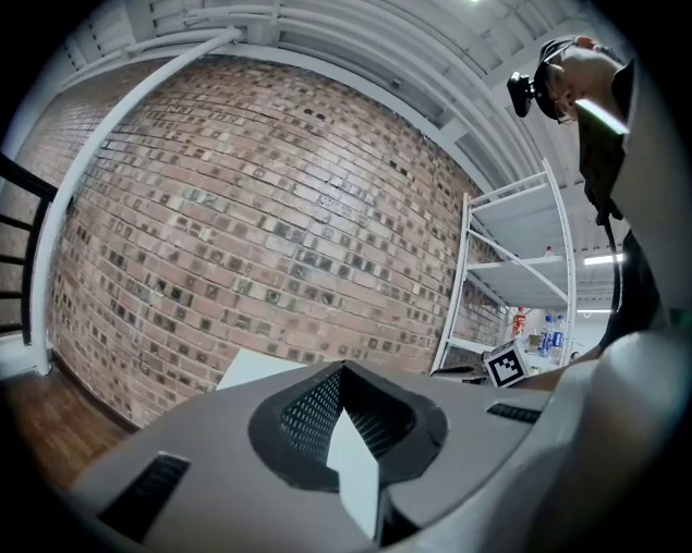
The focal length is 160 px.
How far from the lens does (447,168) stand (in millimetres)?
1001

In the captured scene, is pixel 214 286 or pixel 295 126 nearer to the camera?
pixel 214 286

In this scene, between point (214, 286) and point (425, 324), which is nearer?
point (214, 286)

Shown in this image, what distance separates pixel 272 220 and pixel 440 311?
3.180 feet

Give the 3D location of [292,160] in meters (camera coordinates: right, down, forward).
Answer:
(-0.236, -0.512, 0.616)

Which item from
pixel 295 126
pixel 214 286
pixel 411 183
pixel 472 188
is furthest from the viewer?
pixel 472 188

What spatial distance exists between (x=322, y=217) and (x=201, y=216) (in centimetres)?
48.2

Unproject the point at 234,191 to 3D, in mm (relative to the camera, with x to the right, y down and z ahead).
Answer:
(-438, -337, 531)

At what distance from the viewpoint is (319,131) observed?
2.183 ft

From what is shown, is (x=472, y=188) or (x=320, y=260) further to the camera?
(x=472, y=188)

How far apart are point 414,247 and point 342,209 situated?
41.9 centimetres

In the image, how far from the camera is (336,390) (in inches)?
3.60

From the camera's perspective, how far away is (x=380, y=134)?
79.7cm

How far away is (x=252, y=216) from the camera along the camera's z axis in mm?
555

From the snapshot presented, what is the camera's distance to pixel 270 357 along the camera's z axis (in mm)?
543

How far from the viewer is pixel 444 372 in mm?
320

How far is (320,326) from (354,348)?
0.602 ft

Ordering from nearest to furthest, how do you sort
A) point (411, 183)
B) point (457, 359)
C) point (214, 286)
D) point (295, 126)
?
point (214, 286) → point (295, 126) → point (411, 183) → point (457, 359)

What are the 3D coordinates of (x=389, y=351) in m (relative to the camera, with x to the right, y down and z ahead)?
(0.207, 0.356, 0.730)

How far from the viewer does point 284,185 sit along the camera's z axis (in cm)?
60.2

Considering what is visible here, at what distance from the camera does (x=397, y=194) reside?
2.614 ft

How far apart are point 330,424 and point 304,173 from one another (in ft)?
2.592

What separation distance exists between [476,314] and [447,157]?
1.249 metres
